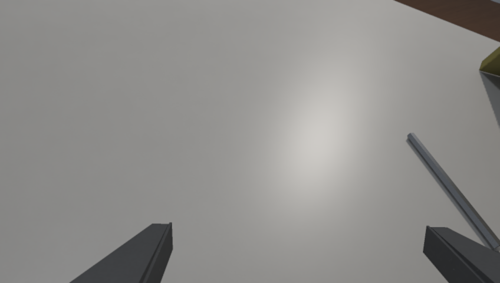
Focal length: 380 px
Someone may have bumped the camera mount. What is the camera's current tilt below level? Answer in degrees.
38

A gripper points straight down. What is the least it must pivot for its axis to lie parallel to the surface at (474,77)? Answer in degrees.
90

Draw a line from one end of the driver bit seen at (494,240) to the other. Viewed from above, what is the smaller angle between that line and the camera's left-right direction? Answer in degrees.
81

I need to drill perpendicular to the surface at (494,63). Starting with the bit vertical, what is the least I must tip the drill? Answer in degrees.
42

